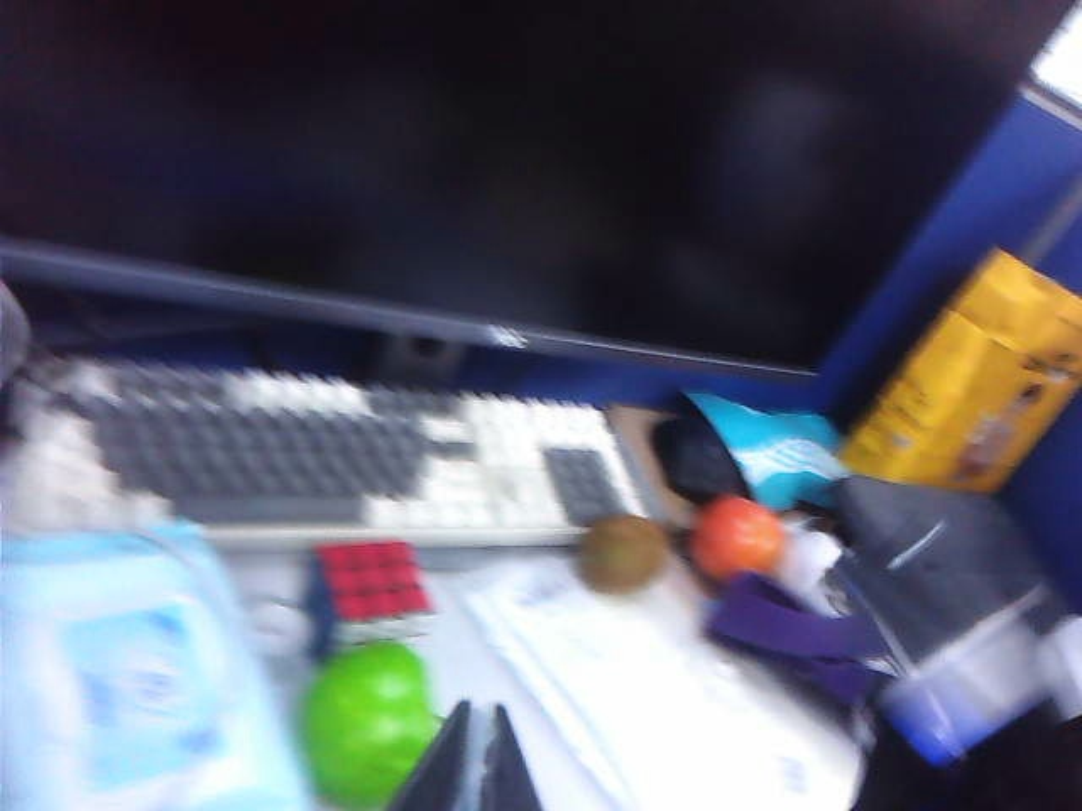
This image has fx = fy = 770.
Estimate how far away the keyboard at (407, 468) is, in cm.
57.3
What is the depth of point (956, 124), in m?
0.532
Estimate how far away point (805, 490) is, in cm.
75.6
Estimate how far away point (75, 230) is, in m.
0.366
